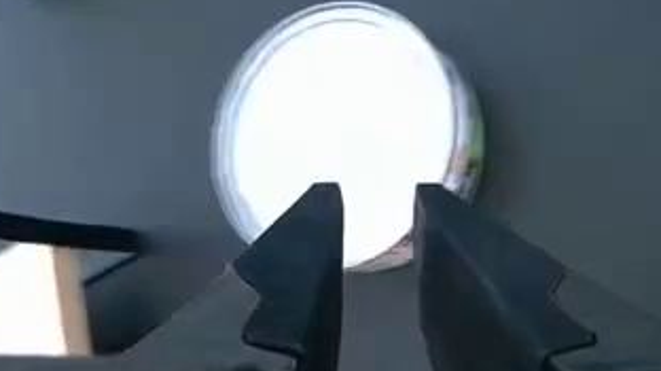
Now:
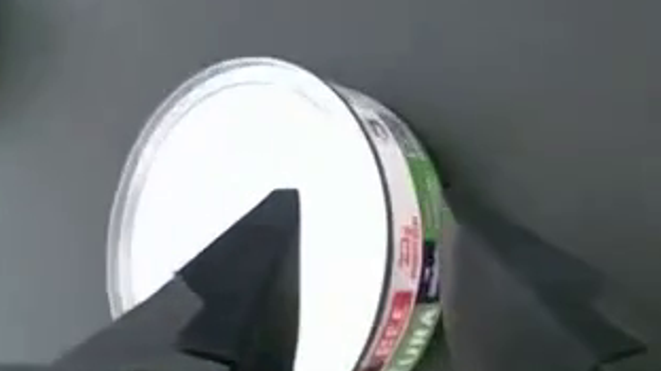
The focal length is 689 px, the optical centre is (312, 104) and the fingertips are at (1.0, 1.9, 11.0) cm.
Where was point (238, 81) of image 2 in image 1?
[345, 17]
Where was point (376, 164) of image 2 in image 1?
[451, 109]
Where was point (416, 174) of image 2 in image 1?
[474, 126]
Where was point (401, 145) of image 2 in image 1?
[468, 101]
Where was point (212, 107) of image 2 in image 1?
[320, 34]
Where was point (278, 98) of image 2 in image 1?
[377, 44]
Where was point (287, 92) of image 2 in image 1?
[385, 41]
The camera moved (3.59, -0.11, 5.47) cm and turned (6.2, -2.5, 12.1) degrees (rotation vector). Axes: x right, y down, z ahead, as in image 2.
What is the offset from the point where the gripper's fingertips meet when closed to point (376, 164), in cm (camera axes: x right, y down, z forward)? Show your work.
Same point in image 1: (451, 109)
Lens distortion: small
Without the rotation = (451, 109) rotated by (-6.2, 2.5, -12.1) degrees = (489, 151)
Parallax in x = 489 - 376 = 113 px
Pixels from centre = 489 - 312 = 177 px
Depth = (focal length × move right - pixels from centre × move ahead) / parallax = (689 × 3.59 - 177 × 5.47) / 113 = (2473.51 - 968.19) / 113 = 1505.32 / 113 = 13.3 cm
Right of the camera = (x - centre x) × depth / focal length = (376 - 312) × 13.3 / 689 = 1.2 cm
Down from the camera = (y - centre y) × depth / focal length = (164 - 104) × 13.3 / 689 = 1.2 cm
From the fingertips = (right, down, depth) - fingertips = (1.2, 1.2, 13.3) - (1.0, 1.9, 11.0) = (0.2, -0.7, 2.3) cm
If I closed now, would that point be between the fingertips? no
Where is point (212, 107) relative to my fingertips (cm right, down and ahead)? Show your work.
Same point in image 1: (320, 34)
Lens distortion: small
Without the rotation = (320, 34) rotated by (-6.2, 2.5, -12.1) degrees = (343, 105)
Parallax in x = 343 - 212 = 131 px
Pixels from centre = 343 - 312 = 31 px
Depth = (focal length × move right - pixels from centre × move ahead) / parallax = (689 × 3.59 - 31 × 5.47) / 131 = (2473.51 - 169.57) / 131 = 2303.94 / 131 = 17.6 cm
Right of the camera = (x - centre x) × depth / focal length = (212 - 312) × 17.6 / 689 = -2.6 cm
Down from the camera = (y - centre y) × depth / focal length = (107 - 104) × 17.6 / 689 = 0.1 cm
From the fingertips = (right, down, depth) - fingertips = (-2.6, 0.1, 17.6) - (1.0, 1.9, 11.0) = (-3.6, -1.8, 6.6) cm
If I closed now, would that point be between the fingertips? no
